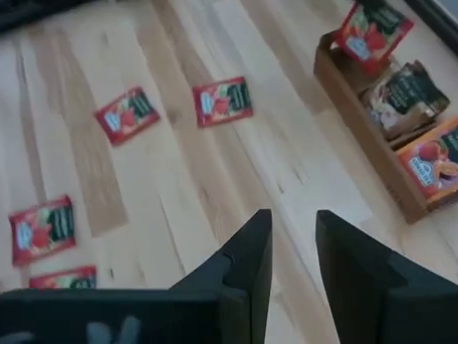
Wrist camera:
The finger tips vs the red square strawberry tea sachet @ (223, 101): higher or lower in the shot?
lower
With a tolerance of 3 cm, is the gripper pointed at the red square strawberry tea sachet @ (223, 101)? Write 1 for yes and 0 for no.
0
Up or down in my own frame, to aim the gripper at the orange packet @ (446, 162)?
down
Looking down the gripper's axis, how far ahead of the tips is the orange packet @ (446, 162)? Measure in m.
0.214 m
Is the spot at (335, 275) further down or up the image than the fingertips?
down
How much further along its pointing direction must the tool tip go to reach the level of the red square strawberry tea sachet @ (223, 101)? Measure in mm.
354 mm
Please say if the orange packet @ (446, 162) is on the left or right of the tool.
right
